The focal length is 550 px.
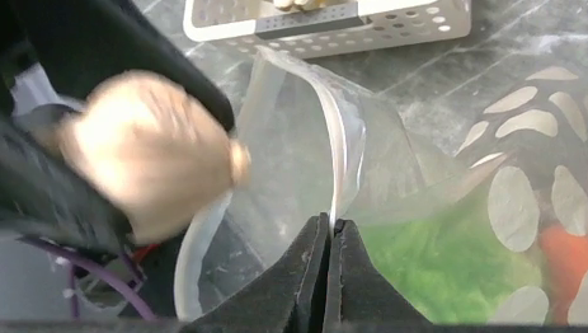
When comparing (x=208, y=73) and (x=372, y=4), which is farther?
(x=208, y=73)

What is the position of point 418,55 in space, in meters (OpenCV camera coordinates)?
(0.096, -0.085, 0.414)

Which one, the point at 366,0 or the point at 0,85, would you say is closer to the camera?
the point at 0,85

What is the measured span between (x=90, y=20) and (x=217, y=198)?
0.225 feet

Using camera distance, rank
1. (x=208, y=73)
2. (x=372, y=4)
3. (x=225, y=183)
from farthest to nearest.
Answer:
(x=208, y=73) > (x=372, y=4) > (x=225, y=183)

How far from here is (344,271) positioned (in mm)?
101

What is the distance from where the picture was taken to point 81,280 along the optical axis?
519 millimetres

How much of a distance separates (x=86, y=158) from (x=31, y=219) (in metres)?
0.025

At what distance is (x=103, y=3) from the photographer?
17.0cm

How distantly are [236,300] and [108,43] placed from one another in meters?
0.118

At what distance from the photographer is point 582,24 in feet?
1.175

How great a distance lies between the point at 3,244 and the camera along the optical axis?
59.7 cm

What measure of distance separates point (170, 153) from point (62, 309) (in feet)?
1.457

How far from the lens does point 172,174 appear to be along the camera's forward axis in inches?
5.84

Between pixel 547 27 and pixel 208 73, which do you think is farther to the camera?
pixel 208 73

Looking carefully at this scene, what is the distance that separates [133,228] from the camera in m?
0.149

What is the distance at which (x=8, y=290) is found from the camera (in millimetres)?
576

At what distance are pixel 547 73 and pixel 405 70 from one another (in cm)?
10.5

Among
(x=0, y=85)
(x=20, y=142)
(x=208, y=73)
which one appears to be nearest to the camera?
(x=20, y=142)

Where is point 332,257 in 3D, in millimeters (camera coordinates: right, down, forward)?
(8, 19, 113)

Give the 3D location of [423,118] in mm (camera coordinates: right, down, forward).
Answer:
(96, -35, 401)

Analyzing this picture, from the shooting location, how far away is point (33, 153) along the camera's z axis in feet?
0.453

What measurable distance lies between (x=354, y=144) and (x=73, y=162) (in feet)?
0.242
